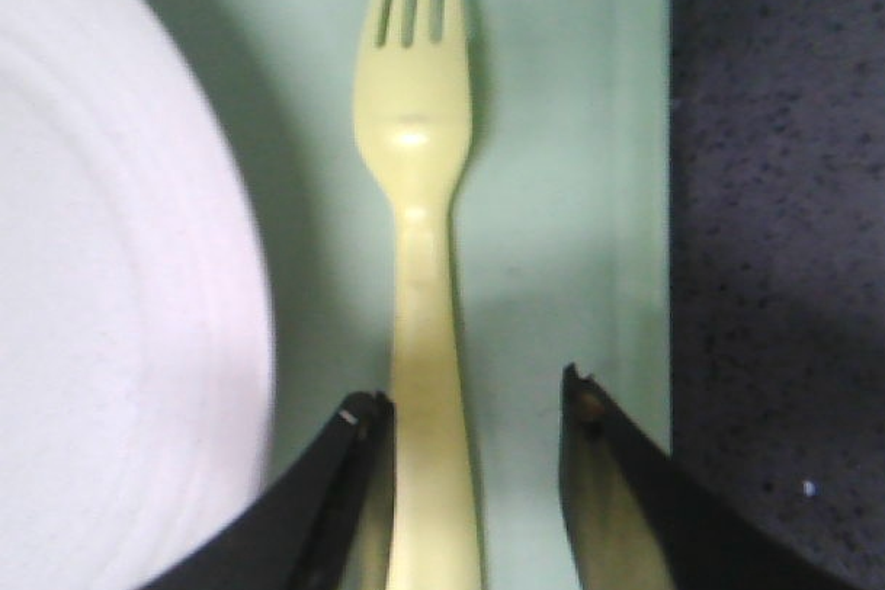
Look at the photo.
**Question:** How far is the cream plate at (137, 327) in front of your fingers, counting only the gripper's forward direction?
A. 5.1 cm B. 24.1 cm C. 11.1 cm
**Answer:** A.

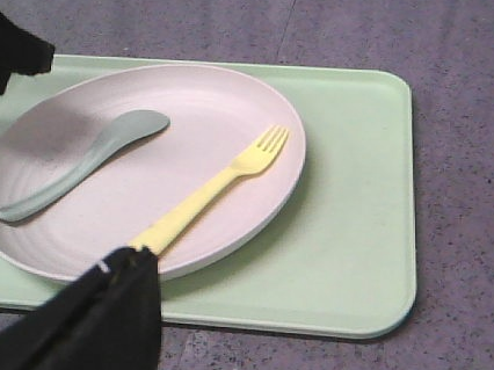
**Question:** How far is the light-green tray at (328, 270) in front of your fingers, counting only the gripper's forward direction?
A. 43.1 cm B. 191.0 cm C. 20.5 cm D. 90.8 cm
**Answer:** C.

